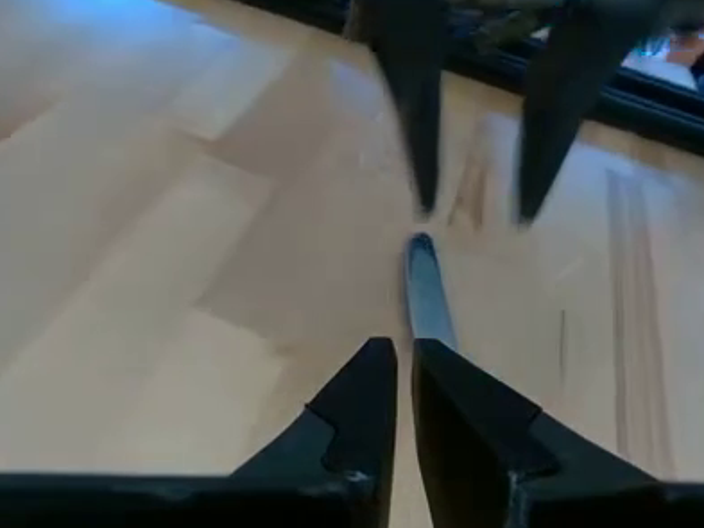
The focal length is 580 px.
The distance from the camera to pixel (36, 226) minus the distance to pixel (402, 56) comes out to 0.066 m.
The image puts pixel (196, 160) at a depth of 0.318 m.
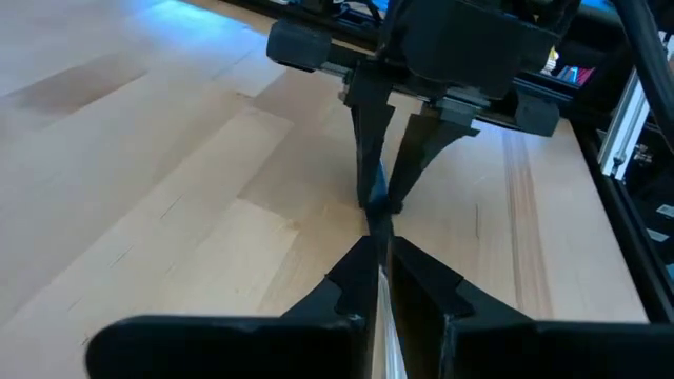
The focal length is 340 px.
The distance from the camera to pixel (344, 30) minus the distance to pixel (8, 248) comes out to 0.254 m.
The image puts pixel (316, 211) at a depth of 0.229 m.
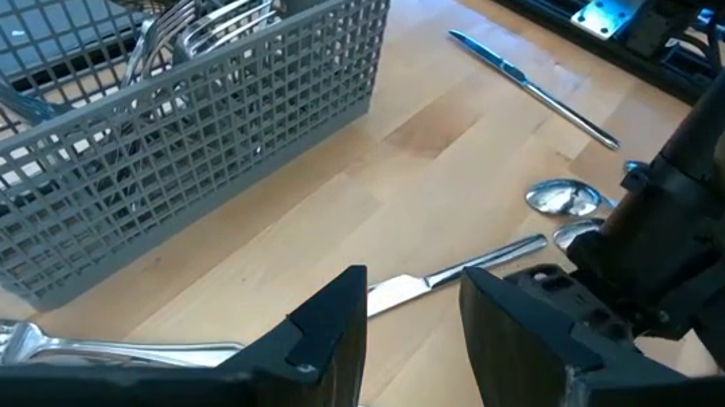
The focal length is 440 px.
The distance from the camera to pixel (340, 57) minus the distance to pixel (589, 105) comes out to -0.134 m.
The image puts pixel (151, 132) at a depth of 0.245 m.
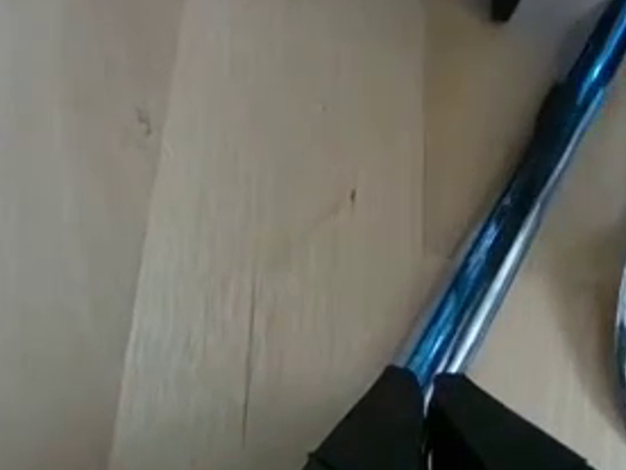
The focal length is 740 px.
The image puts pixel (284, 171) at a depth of 0.119 m.
